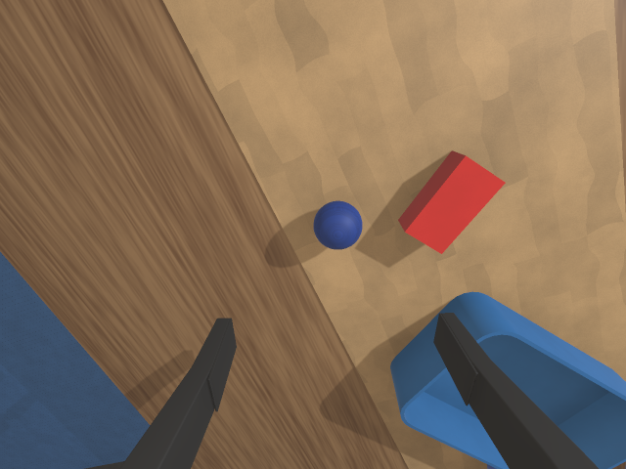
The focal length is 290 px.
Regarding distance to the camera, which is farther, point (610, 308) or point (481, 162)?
point (610, 308)

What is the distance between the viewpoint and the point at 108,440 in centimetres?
163.4

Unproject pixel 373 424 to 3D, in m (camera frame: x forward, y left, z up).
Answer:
(0.365, -0.075, -0.237)

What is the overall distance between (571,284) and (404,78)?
0.241 meters

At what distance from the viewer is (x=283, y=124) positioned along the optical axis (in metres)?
0.229

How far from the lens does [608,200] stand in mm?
237

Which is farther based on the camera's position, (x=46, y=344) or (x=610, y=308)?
(x=46, y=344)

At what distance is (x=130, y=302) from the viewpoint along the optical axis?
312mm

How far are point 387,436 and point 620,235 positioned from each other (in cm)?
32.9

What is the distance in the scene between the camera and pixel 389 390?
33.7 cm

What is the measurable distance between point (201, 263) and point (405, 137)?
21.6 centimetres

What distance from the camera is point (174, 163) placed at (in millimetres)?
249

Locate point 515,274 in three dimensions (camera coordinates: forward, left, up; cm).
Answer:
(26.8, -18.6, -3.6)

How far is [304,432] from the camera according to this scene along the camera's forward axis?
1.246 ft

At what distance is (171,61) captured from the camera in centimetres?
21.8

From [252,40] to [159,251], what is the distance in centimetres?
20.2
